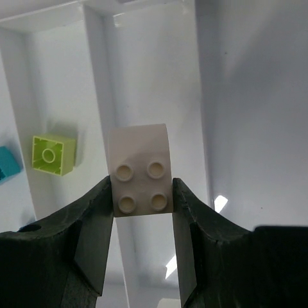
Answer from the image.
Prompt: The cream lego at pixel (139, 164) closer than 200 mm to the lens?
A: Yes B: No
Response: A

Prompt: From the camera's point of view, is point (133, 224) more than 200 mm away?
A: No B: Yes
Response: B

Prompt: How much more distant than point (80, 223) is point (71, 44)?
A: 65 mm B: 31 mm C: 137 mm
Response: C

